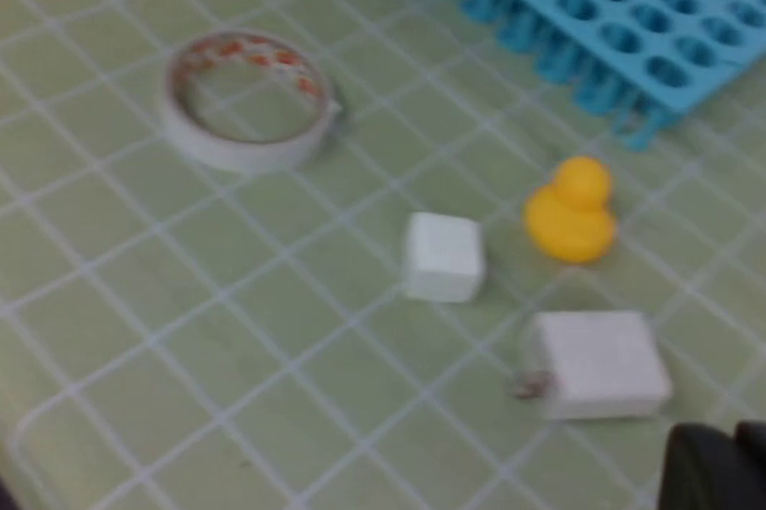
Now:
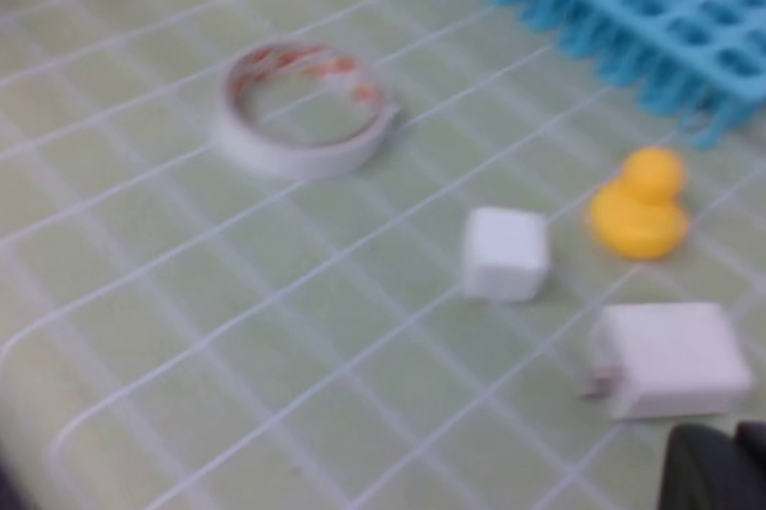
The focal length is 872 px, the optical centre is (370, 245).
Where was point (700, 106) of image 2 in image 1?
[633, 106]
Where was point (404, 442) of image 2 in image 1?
[348, 440]
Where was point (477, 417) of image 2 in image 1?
[416, 415]
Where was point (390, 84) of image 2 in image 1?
[334, 76]
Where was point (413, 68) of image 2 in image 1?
[356, 60]
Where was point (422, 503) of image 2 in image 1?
[364, 499]
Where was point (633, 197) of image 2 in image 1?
[565, 200]
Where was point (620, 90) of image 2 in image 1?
[555, 87]
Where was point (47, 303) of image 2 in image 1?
out of view
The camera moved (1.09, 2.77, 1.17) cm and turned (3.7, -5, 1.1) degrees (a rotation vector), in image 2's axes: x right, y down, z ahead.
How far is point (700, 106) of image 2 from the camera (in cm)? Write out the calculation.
Match in image 1: (633, 106)
Lens distortion: small
With the camera's turn undone = (633, 106) rotated by (-3.7, 5, -1.1) degrees = (714, 154)
Disparity in y = 154 - 106 = 48 px
Pixels from centre = 154 - 245 = -91 px
Depth = (focal length · move down - pixels from centre · move ahead) / disparity = (872 · 2.77 - (-91) · 1.17) / 48 = (2415.44 - (-106.47)) / 48 = 2521.91 / 48 = 52.5 cm
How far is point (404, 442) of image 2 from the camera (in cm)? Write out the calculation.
Match in image 1: (348, 440)
Lens distortion: small
With the camera's turn undone = (348, 440) rotated by (-3.7, 5, -1.1) degrees = (429, 500)
Disparity in y = 500 - 442 = 58 px
Pixels from centre = 500 - 245 = 255 px
Depth = (focal length · move down - pixels from centre · move ahead) / disparity = (872 · 2.77 - 255 · 1.17) / 58 = (2415.44 - 298.35) / 58 = 2117.09 / 58 = 36.5 cm
